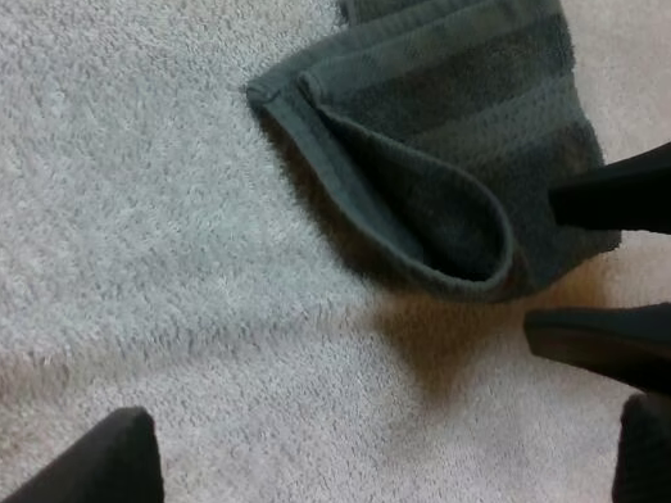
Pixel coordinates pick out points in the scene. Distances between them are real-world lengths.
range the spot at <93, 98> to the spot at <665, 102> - 403 mm.
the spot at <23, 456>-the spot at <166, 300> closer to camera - The spot at <23, 456>.
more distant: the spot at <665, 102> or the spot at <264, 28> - The spot at <665, 102>.
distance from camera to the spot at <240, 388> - 288 mm.
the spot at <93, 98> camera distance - 276 mm.
